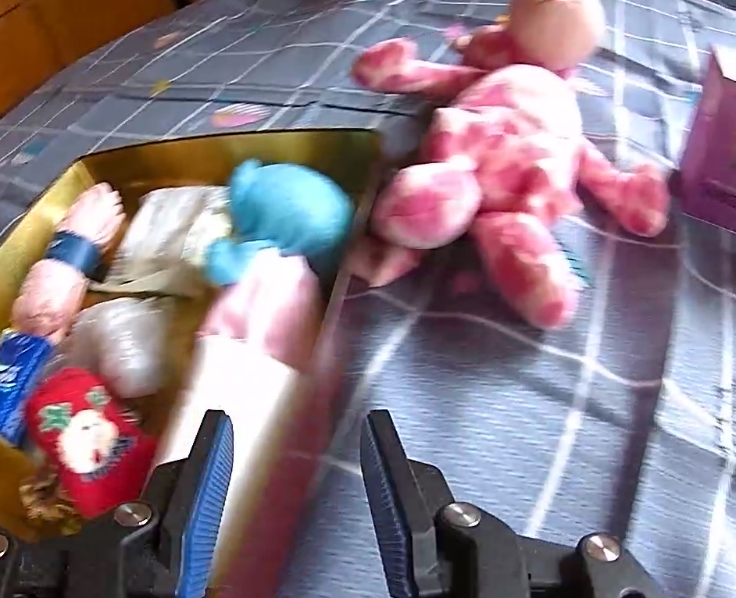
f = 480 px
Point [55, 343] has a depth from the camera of 26.3 centimetres.
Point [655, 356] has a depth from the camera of 22.7 centimetres.
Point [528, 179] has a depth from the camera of 23.7 centimetres.
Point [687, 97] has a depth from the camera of 41.8 centimetres.
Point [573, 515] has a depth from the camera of 18.7 centimetres.
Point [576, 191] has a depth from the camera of 31.1 centimetres.
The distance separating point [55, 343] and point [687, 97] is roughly 64.1 centimetres.
